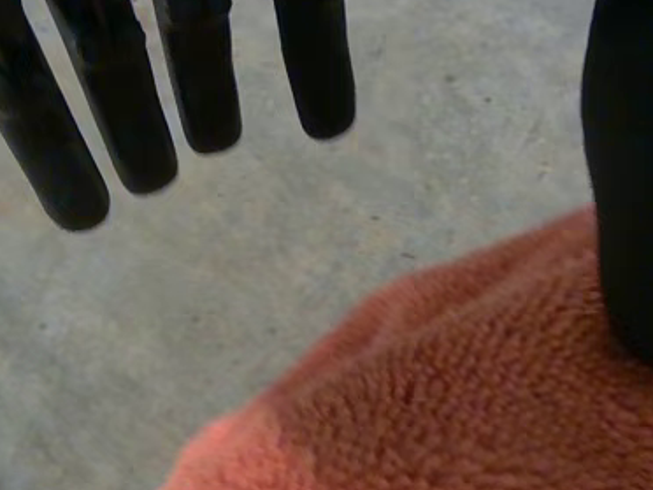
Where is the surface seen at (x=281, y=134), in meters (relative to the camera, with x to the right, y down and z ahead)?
(-0.030, -0.073, 0.467)

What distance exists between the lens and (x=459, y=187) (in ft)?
1.565

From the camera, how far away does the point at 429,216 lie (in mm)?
473

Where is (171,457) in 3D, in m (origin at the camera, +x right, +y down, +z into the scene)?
(-0.102, 0.139, 0.440)

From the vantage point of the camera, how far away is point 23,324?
1.436 ft

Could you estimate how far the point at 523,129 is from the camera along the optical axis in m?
0.486

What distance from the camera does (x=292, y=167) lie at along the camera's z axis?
1.529 feet

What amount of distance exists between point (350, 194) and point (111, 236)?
160 millimetres

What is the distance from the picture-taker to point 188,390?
1.460 ft

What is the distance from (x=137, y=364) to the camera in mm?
443

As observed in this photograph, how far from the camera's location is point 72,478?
0.432m

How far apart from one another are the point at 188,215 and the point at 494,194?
0.207m

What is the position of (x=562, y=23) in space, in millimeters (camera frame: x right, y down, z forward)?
(164, -154, 496)

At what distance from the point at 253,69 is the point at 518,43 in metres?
0.185

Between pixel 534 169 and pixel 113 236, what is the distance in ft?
0.947

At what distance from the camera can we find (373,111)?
0.475m

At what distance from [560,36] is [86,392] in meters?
0.404

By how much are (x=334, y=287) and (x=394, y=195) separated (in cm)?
7.4
